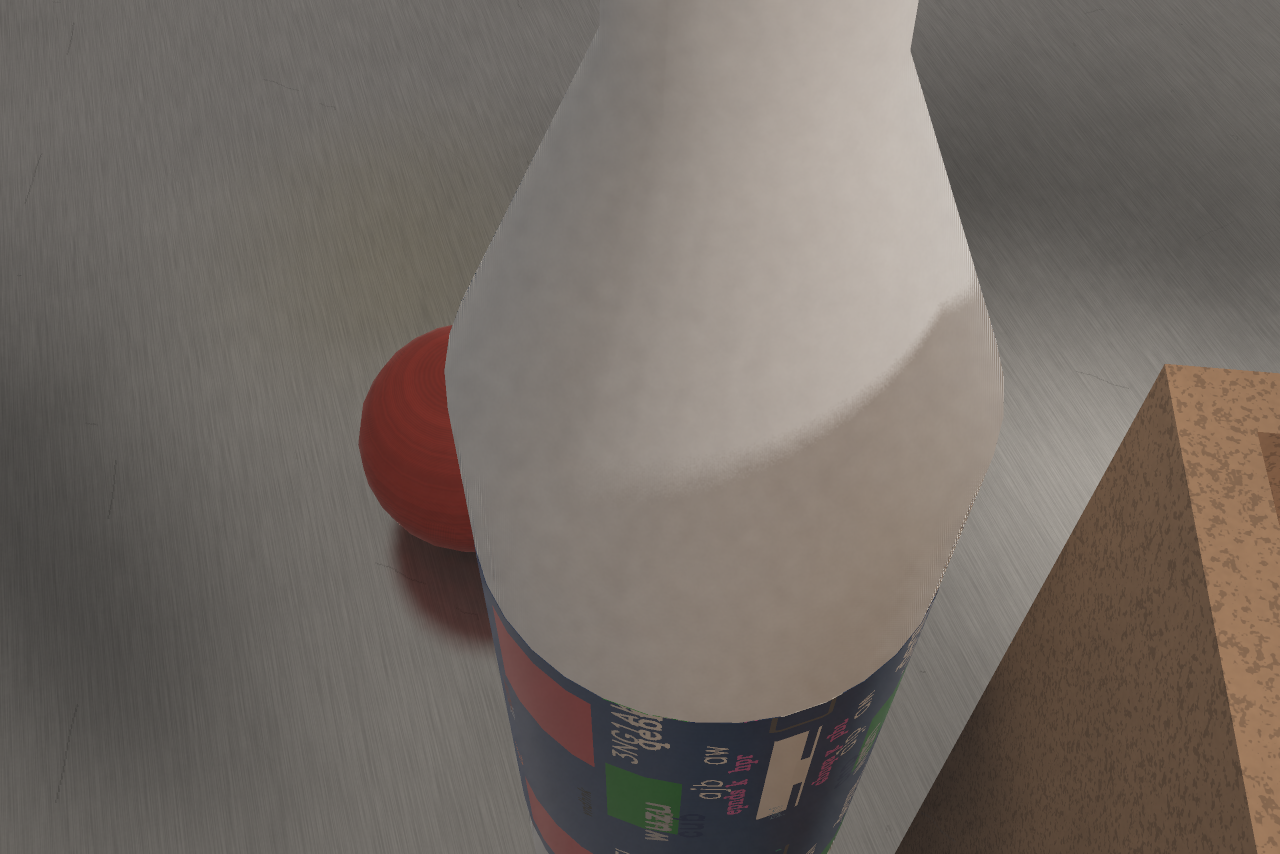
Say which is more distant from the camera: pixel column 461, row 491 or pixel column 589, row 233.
pixel column 461, row 491
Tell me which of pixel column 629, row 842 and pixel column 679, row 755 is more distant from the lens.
pixel column 629, row 842
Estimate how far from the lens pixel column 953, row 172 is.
18.2 in
